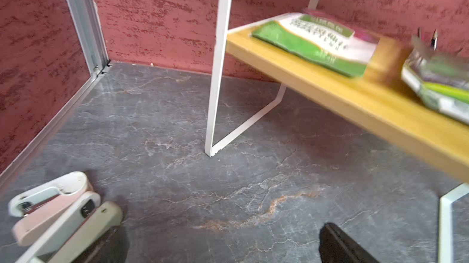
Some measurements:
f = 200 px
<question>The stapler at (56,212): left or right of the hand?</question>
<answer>left</answer>
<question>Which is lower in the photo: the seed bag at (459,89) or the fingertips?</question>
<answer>the fingertips</answer>
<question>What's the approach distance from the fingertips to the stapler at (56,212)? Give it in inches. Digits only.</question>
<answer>2.8</answer>
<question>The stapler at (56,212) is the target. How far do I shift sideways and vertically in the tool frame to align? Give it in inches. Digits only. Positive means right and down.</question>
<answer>-6.2, 2.8</answer>
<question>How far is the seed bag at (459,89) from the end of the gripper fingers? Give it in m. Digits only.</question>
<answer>0.217</answer>
